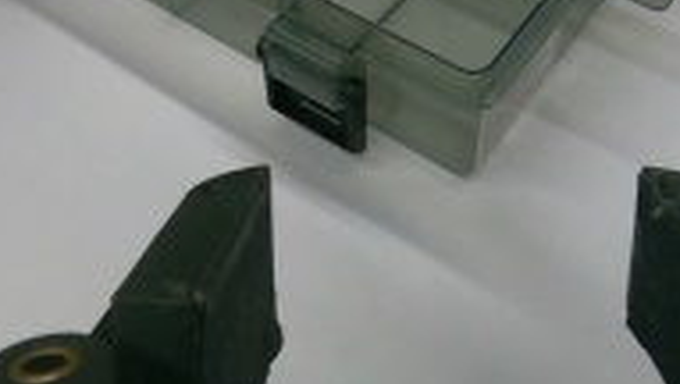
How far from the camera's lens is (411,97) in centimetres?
16.4

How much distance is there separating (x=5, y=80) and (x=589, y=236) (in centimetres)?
15.6

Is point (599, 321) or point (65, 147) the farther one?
point (65, 147)

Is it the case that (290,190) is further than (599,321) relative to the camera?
Yes

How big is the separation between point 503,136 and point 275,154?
56 millimetres

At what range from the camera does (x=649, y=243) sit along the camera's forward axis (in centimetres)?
9.3

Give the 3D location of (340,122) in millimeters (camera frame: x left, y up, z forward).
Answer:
(0, 16, 175)

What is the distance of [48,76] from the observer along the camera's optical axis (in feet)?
0.689

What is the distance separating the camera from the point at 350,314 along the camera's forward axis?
0.557 ft

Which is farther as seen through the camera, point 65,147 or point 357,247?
point 65,147

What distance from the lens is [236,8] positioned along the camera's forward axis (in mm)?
186

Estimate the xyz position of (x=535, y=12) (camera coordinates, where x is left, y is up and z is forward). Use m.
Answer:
(-0.039, 0.036, 0.152)

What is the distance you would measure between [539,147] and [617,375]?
0.188ft

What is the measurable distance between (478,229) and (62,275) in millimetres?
96

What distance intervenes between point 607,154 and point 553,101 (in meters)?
0.020

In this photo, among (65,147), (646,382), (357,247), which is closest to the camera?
(646,382)

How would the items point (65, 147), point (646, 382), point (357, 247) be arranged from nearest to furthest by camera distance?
point (646, 382)
point (357, 247)
point (65, 147)

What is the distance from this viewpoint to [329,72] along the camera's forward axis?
163mm

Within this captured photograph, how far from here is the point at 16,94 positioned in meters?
0.208

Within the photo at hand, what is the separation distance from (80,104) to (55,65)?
0.053 ft

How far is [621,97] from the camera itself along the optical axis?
0.626ft

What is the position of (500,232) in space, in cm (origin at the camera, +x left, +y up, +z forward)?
(-3.7, -0.9, 17.6)

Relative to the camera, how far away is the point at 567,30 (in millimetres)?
176
